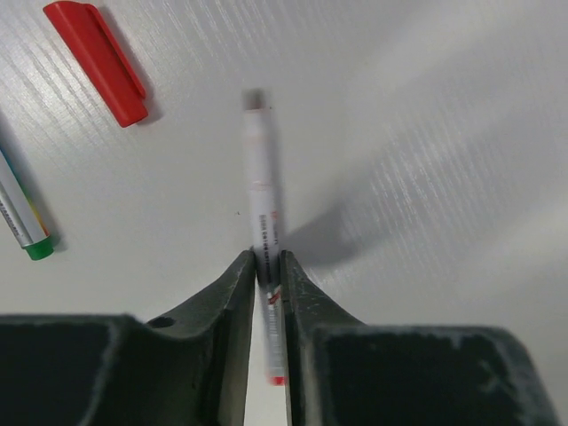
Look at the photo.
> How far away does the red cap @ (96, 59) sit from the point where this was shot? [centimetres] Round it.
11
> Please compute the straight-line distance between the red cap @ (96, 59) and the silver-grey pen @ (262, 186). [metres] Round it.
0.07
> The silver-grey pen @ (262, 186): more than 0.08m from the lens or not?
yes
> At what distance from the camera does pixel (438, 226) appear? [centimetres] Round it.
14
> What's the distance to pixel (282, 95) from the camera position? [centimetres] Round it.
12
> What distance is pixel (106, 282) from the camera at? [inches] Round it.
6
